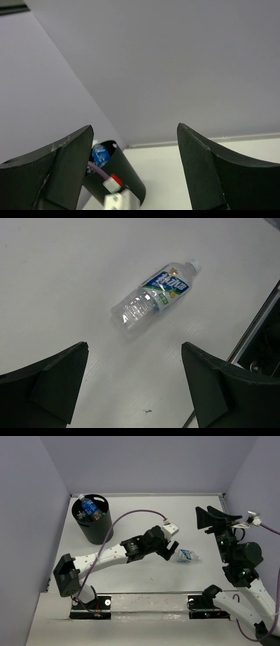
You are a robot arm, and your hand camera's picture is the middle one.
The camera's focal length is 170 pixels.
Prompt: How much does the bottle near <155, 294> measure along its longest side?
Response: about 20.4 centimetres

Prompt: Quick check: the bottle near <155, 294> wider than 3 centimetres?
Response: yes

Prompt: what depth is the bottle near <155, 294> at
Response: about 29.3 centimetres

